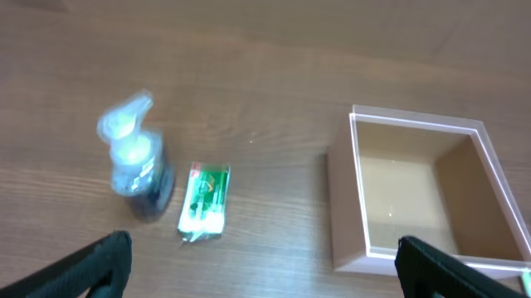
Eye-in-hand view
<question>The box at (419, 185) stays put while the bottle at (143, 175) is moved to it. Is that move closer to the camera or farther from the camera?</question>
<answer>farther</answer>
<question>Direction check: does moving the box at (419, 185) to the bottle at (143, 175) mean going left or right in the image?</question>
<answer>left</answer>
